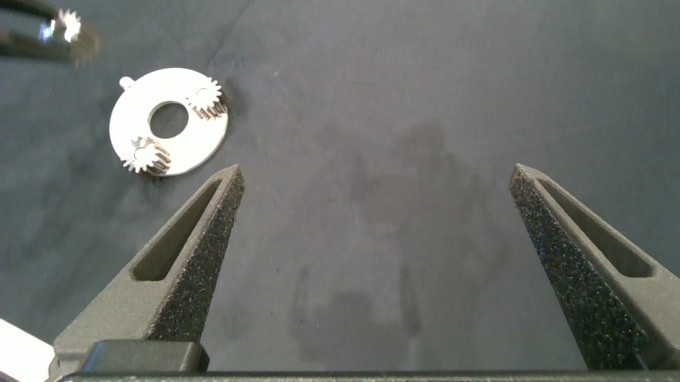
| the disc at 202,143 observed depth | 16.0 inches |
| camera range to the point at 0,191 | 15.7 inches |
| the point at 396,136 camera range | 16.2 inches |
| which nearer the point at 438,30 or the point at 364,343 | the point at 364,343 |
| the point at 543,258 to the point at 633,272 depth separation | 1.0 inches |
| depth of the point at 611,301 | 2.9 inches |
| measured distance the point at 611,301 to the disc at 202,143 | 16.1 inches |
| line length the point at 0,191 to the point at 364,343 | 17.7 inches |
